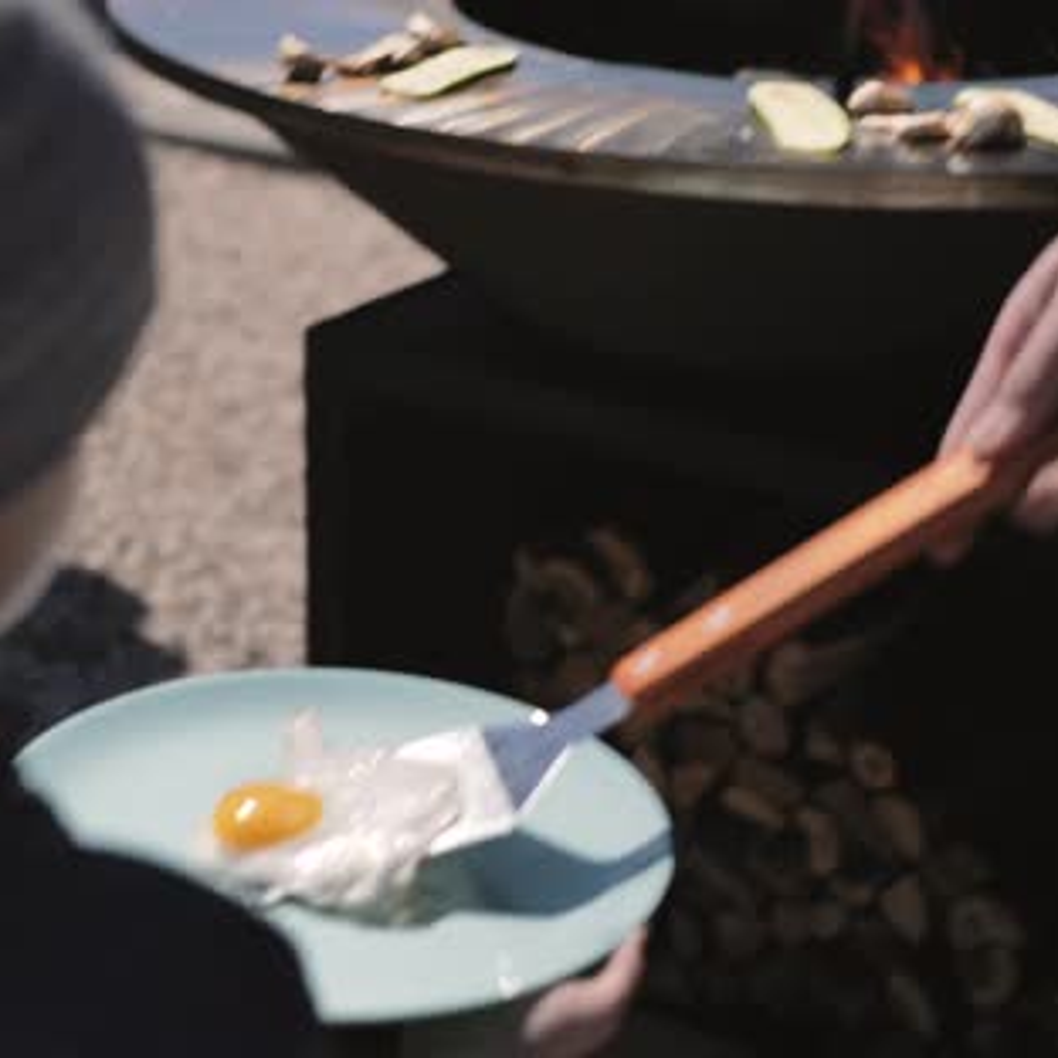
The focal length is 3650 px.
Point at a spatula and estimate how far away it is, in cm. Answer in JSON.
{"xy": [757, 615], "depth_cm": 135.5}
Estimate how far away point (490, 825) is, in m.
1.362
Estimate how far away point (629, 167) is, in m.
1.424
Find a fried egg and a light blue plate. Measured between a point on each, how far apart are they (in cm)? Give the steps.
Fried egg: at (334, 825), depth: about 136.7 cm
Light blue plate: at (479, 886), depth: about 137.1 cm
Difference in the image plane: about 5.9 cm
Depth difference = 137.1 - 136.7 = 0.4 cm
Straight-line distance = sqrt(difference in the image plane^2 + depth difference^2) = sqrt(5.9^2 + 0.4^2) = 5.9 cm
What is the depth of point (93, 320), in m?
1.043
